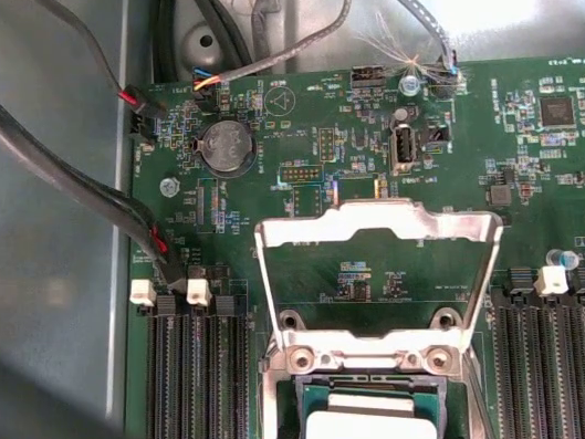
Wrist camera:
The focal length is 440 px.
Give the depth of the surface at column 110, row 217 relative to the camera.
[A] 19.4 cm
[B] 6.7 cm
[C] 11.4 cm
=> [C]
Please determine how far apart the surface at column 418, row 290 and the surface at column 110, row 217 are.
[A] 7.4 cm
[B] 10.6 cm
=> [B]
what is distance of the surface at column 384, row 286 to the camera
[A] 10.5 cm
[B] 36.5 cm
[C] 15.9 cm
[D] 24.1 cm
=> [C]
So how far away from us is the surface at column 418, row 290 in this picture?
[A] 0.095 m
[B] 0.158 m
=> [B]
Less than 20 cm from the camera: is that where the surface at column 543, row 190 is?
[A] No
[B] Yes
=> [B]
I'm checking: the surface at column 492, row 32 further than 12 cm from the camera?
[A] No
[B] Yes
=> [B]
